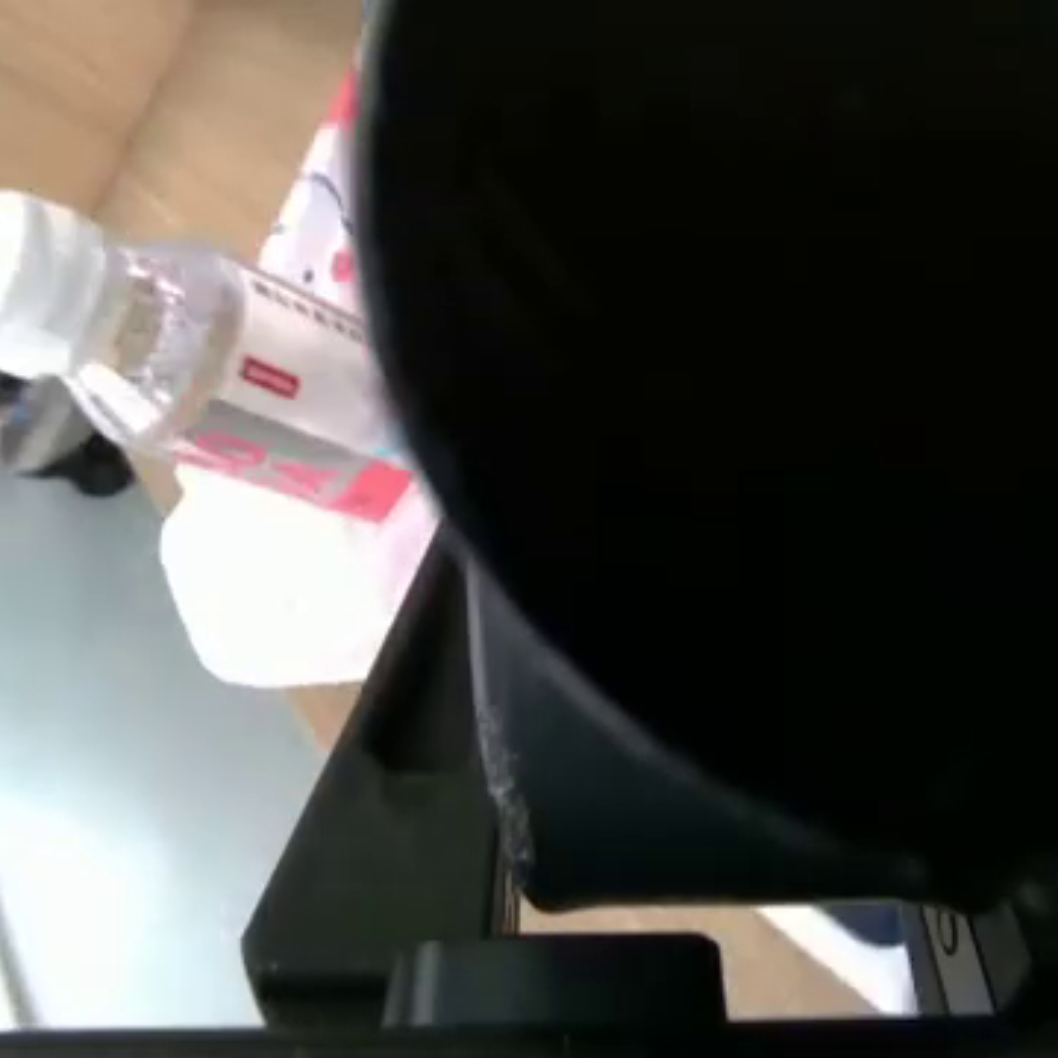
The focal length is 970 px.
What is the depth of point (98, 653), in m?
2.04
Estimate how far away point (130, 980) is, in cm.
163.9
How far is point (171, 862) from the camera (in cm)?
167.9
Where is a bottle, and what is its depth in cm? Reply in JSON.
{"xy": [216, 365], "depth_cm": 23.2}
